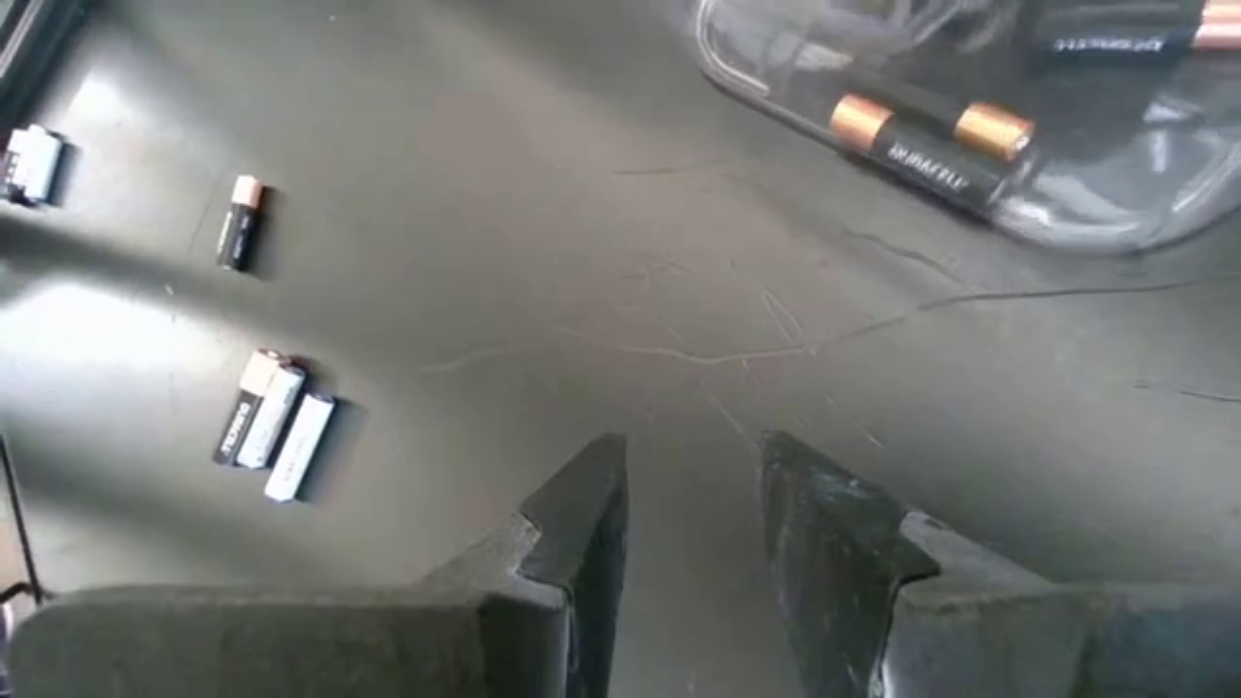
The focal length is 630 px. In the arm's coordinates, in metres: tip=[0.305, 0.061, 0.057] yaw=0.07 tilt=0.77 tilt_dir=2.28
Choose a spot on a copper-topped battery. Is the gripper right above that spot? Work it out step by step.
Copper-topped battery: at (859, 117)
Spot straight below the gripper: (784, 474)
Error right in the picture ≈ 0.026 m
Error up in the picture ≈ 0.091 m
Picture right, in the arm's axes = (cos(yaw), sin(yaw)) = (cos(0.07), sin(0.07)) = (0.998, 0.070)
Picture up, in the arm's axes = (-sin(yaw), cos(yaw)) = (-0.070, 0.998)
Move = error right × picture right + error up × picture up = 0.026 × (0.998, 0.070) + 0.091 × (-0.070, 0.998) = (0.020, 0.093) m
Goal = tip + move = (0.305, 0.061) + (0.020, 0.093) = (0.325, 0.154) m
Length of the move = √(0.020² + 0.093²) = 0.095 m
Lined up (within 0.02 m)? 0.095 ≥ 0.02, so no
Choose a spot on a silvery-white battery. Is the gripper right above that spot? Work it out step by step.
Silvery-white battery: at (317, 408)
Spot straight below the gripper: (784, 474)
Error right in the picture ≈ -0.172 m
Error up in the picture ≈ 0.028 m
Picture right, in the arm's axes = (cos(yaw), sin(yaw)) = (cos(0.07), sin(0.07)) = (0.998, 0.070)
Picture up, in the arm's axes = (-sin(yaw), cos(yaw)) = (-0.070, 0.998)
Move = error right × picture right + error up × picture up = -0.172 × (0.998, 0.070) + 0.028 × (-0.070, 0.998) = (-0.174, 0.016) m
Goal = tip + move = (0.305, 0.061) + (-0.174, 0.016) = (0.131, 0.077) m
Length of the move = √((-0.174)² + 0.016²) = 0.175 m
Lined up (within 0.02 m)? 0.175 ≥ 0.02, so no
